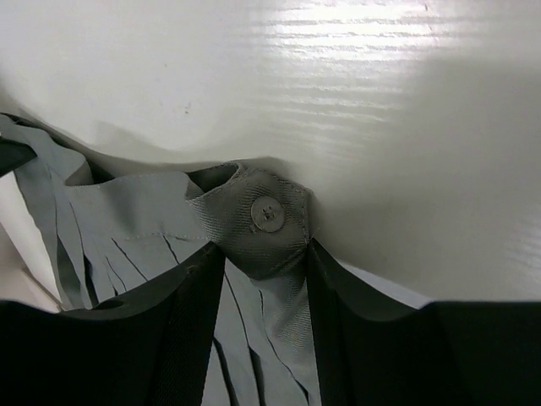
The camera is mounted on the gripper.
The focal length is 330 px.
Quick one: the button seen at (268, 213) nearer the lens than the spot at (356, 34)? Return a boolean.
false

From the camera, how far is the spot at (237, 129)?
14.2 centimeters

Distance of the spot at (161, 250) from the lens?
23.1 centimeters

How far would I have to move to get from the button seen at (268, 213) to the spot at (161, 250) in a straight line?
12.5 centimeters

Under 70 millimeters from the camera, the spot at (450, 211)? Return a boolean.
false

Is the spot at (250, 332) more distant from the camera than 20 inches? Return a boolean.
false

